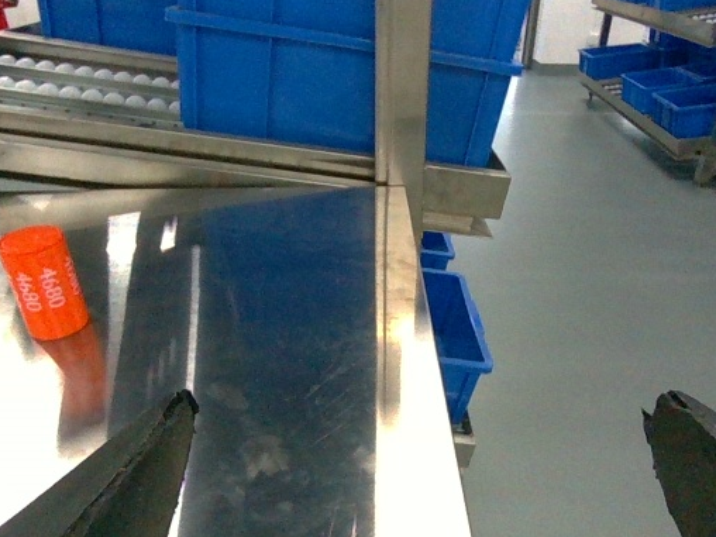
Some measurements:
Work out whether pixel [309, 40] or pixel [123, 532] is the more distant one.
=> pixel [309, 40]
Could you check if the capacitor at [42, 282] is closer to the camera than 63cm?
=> yes
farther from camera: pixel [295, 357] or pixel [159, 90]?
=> pixel [159, 90]
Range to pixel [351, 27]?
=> 74.1cm
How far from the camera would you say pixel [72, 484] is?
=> 7.8cm
